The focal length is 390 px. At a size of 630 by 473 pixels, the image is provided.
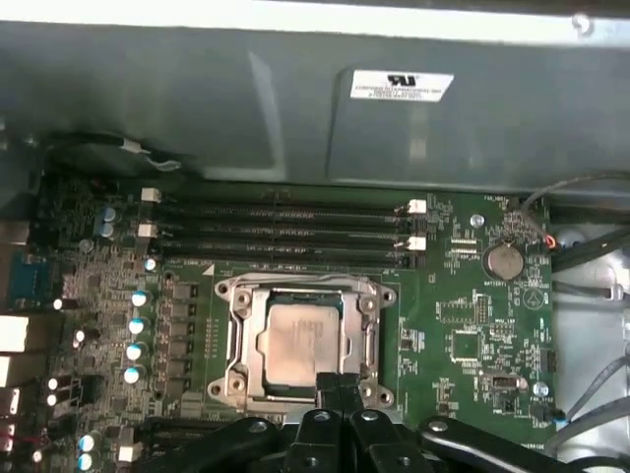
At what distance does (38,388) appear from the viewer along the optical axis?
0.696 feet

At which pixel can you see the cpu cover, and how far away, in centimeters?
(305, 289), 21.8 centimeters

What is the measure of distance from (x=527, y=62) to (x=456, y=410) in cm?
18.1

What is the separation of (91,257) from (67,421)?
0.09 m

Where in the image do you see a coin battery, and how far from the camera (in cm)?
[504,260], 22.1 cm

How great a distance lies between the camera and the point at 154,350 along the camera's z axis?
0.22 metres

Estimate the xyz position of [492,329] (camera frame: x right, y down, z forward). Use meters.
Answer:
(0.103, 0.051, 0.222)

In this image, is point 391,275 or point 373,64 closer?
point 373,64

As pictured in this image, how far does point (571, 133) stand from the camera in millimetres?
150

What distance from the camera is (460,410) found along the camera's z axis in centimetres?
21.6

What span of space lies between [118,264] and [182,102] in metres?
0.12

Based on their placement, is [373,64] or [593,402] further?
[593,402]

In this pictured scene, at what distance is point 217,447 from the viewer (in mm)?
99

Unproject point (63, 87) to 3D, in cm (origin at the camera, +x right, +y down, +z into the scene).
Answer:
(-8.7, -5.4, 13.5)

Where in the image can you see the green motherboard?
(473,324)

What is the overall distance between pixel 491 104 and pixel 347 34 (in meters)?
0.07

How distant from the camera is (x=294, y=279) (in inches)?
8.64

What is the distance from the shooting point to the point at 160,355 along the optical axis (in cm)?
21.7

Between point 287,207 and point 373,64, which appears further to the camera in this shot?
point 287,207

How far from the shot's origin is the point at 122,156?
20.1 cm
